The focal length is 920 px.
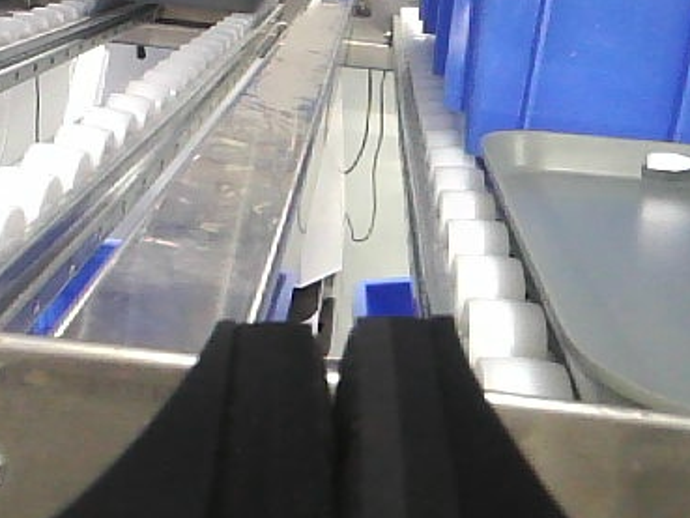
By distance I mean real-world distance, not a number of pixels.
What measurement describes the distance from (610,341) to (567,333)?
18 mm

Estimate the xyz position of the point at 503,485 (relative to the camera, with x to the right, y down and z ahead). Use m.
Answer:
(0.014, 0.019, 0.083)

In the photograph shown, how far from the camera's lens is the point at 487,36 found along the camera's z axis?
405 millimetres

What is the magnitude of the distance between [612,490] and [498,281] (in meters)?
0.124

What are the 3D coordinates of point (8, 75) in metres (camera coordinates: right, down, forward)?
(-0.223, -0.121, 0.603)

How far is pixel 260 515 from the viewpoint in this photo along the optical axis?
0.079 metres

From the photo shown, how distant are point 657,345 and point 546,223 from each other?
0.260ft

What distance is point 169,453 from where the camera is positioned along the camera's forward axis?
8.5 centimetres

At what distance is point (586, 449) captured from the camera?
0.603 feet

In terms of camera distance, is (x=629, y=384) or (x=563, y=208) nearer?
(x=629, y=384)

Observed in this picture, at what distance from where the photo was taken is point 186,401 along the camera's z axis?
0.309 ft

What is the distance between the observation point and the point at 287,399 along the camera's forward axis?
0.312ft

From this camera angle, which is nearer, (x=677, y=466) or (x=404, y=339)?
(x=404, y=339)

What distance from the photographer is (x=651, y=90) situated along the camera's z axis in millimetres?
401

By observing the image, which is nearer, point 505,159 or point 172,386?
point 172,386

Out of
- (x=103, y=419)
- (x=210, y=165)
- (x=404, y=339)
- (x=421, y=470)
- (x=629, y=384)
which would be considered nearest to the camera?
(x=421, y=470)

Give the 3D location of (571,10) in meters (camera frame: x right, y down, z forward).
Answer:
(0.098, -0.107, 0.390)

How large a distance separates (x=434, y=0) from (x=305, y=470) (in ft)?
2.130

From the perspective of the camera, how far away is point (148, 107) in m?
0.443

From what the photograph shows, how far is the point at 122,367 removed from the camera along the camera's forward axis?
0.183 m

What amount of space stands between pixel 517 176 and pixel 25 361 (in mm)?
255

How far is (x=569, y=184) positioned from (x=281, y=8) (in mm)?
587

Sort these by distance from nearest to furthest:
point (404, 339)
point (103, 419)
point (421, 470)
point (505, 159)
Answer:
point (421, 470) < point (404, 339) < point (103, 419) < point (505, 159)
